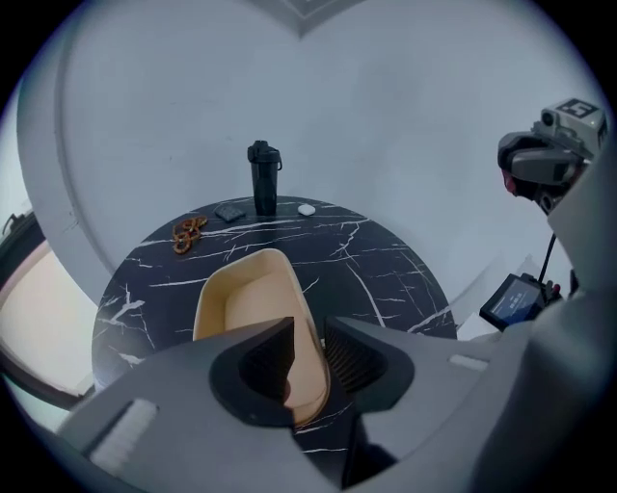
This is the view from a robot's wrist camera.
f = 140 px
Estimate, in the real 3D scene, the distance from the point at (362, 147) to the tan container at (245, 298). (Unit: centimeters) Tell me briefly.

Approximately 75.4 cm.

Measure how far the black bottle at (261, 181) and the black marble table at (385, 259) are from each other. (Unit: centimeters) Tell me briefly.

approx 39.7 cm

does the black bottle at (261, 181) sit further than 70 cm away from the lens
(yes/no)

No

